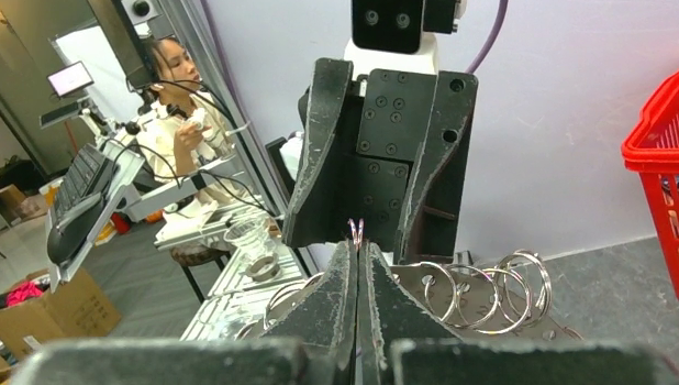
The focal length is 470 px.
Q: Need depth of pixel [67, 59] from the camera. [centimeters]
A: 409.6
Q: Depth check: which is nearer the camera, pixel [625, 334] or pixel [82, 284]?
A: pixel [625, 334]
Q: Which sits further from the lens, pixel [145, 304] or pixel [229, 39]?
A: pixel [145, 304]
